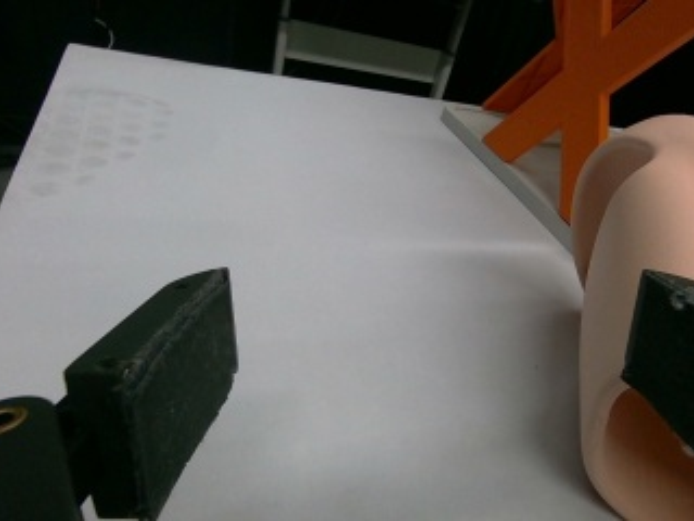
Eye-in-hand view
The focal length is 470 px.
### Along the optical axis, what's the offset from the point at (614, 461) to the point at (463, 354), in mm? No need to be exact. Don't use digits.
Fifty-three millimetres

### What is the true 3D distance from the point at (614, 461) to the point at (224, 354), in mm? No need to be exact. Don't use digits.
One hundred twenty-five millimetres

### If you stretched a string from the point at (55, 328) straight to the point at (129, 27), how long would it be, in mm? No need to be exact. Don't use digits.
One thousand eight hundred eighty-seven millimetres

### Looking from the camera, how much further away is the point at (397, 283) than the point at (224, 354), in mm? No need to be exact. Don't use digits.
One hundred twenty-eight millimetres

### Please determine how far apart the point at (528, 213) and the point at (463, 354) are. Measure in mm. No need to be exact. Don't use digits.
One hundred fifty-seven millimetres

